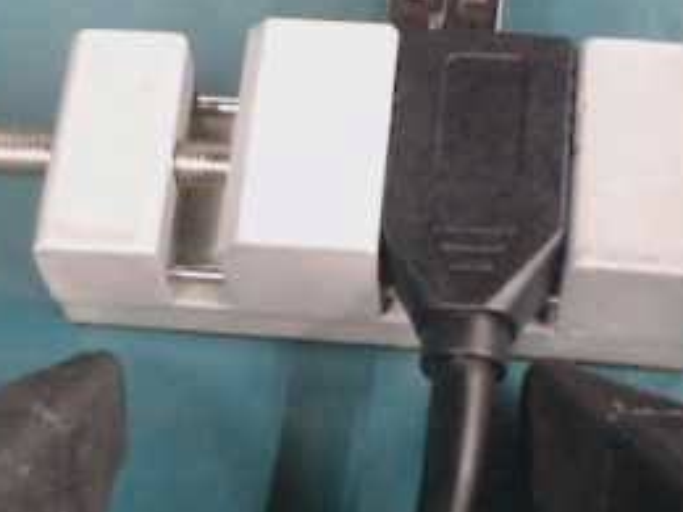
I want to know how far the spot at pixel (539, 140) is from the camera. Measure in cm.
16.2 centimetres
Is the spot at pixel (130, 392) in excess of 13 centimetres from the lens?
Yes
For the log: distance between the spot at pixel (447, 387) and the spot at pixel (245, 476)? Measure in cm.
2.9 centimetres
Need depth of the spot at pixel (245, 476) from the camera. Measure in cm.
17.3 centimetres
